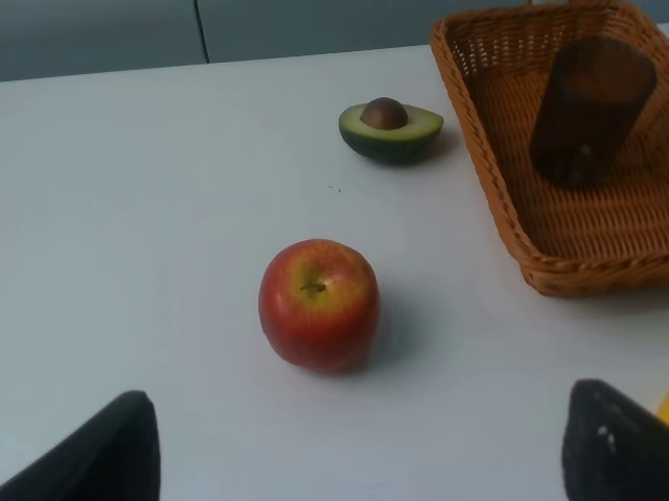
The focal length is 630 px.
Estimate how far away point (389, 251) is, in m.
0.482
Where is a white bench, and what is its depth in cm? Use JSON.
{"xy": [136, 209], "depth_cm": 50.1}
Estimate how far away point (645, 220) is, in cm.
48.5
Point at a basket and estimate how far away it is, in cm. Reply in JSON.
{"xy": [501, 198], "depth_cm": 42.7}
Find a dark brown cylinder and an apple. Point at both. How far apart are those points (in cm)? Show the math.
Dark brown cylinder: at (585, 110), depth ≈ 43.2 cm
Apple: at (319, 302), depth ≈ 37.6 cm
Difference across the image ≈ 21.8 cm
Depth difference = 43.2 − 37.6 = 5.6 cm
Distance = √(difference across the image² + depth difference²) = √(21.8² + 5.6²) = 22.5 cm
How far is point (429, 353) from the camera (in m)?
0.430
